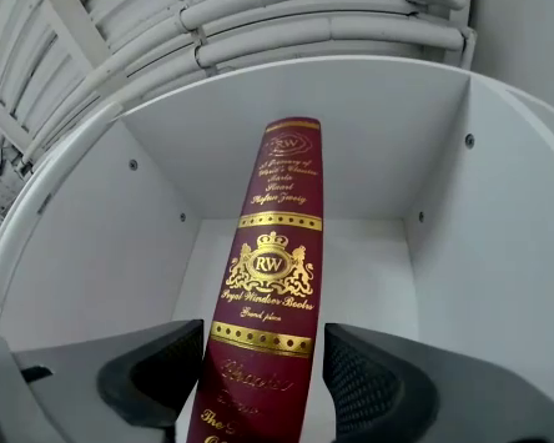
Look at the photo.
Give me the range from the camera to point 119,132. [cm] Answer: 18.0 cm
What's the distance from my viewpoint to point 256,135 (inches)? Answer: 8.0 in
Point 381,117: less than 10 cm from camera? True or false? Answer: False
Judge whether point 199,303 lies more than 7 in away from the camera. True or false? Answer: True
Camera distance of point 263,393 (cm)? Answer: 5.6 cm
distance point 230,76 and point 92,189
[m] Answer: 0.186 m
